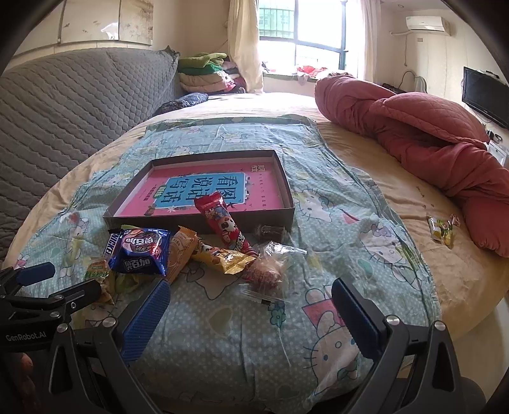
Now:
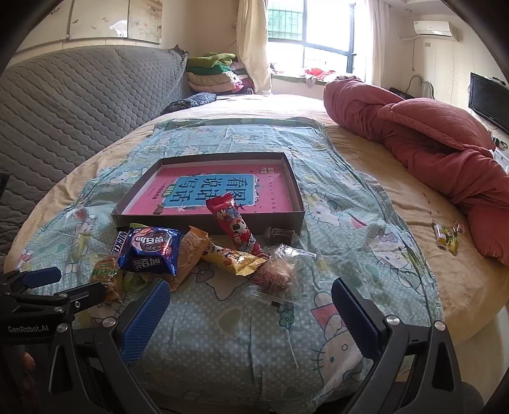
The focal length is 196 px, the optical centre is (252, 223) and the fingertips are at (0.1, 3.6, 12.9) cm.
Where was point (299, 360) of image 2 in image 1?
[291, 359]
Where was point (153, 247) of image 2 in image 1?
[143, 247]
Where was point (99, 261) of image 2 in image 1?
[92, 264]
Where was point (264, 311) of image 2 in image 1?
[254, 310]
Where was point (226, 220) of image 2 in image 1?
[214, 219]
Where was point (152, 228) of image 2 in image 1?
[142, 229]
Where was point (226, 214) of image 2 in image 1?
[214, 213]
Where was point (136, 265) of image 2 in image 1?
[127, 266]
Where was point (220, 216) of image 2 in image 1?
[209, 215]
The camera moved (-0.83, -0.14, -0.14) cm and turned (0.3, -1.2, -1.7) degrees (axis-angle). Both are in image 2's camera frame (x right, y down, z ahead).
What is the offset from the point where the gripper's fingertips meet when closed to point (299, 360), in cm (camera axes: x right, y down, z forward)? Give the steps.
In image 1: (291, 359)
Lens distortion: too large to triangulate
Estimated depth ≈ 14.9 cm
Right of the camera ≈ 4.5 cm
Down from the camera ≈ 13.1 cm
From the fingertips = (right, down, depth) − fingertips = (4.5, 13.1, 14.9) − (0.1, 3.6, 12.9) = (4.4, 9.5, 2.0) cm
Between the fingers? no
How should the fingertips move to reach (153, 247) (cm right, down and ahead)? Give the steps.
In image 1: (143, 247)
Lens distortion: too large to triangulate
Estimated depth ≈ 19.5 cm
Right of the camera ≈ -10.8 cm
Down from the camera ≈ 2.6 cm
From the fingertips = (right, down, depth) − fingertips = (-10.8, 2.6, 19.5) − (0.1, 3.6, 12.9) = (-10.9, -1.0, 6.6) cm
Between the fingers? no
